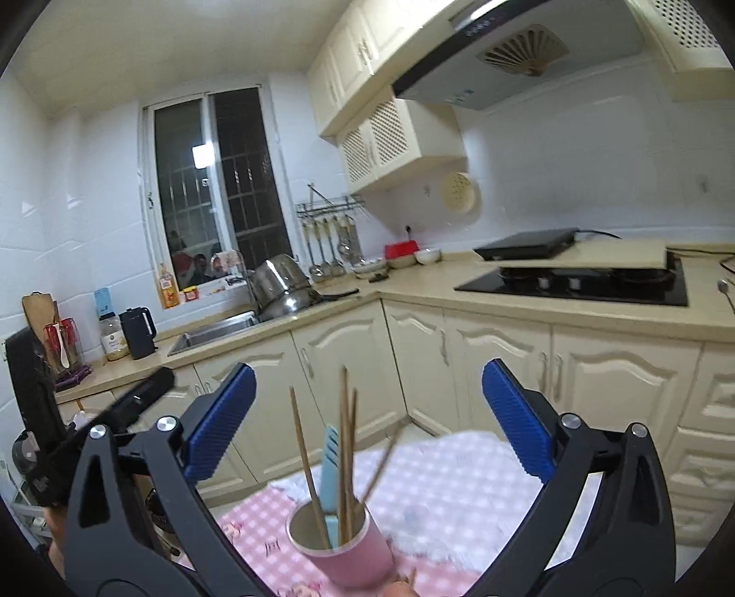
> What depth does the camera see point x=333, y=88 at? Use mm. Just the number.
1383
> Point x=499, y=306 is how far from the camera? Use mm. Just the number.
723
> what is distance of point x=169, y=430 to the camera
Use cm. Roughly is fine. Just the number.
6
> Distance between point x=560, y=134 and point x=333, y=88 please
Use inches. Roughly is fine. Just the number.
49
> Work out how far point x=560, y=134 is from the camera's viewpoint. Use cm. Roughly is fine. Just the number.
85
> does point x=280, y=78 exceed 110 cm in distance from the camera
Yep.
